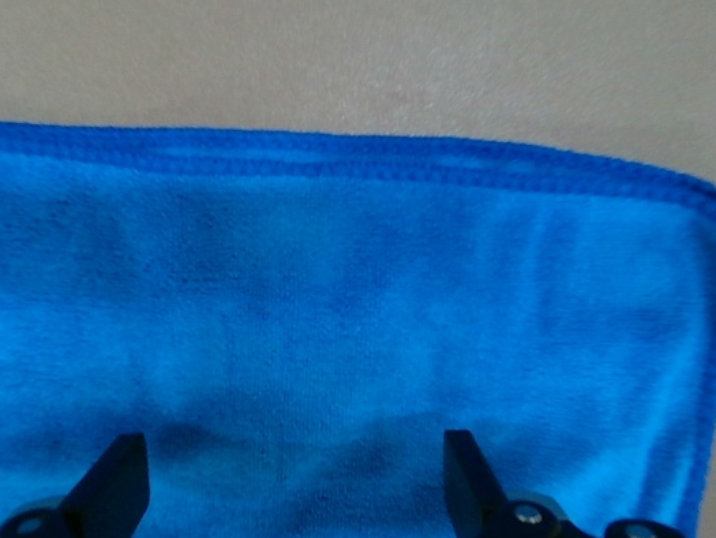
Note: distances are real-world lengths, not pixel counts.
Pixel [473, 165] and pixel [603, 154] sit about 4 cm from each other.
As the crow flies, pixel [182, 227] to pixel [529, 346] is 10 cm.
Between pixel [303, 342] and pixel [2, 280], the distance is 9 cm.
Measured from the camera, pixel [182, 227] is 14 cm away.
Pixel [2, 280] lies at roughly 14 cm from the camera.
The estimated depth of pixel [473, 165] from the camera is 14 cm.
